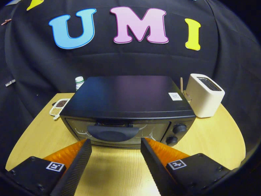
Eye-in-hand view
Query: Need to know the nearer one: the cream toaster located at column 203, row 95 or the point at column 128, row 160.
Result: the point at column 128, row 160
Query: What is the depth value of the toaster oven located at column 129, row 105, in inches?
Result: 9.7 in
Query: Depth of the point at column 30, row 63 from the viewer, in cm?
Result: 54.2 cm
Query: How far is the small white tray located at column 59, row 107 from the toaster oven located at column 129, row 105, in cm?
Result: 46.5 cm
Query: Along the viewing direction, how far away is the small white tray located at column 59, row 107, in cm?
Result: 50.3 cm
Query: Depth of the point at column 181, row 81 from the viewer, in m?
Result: 0.508 m
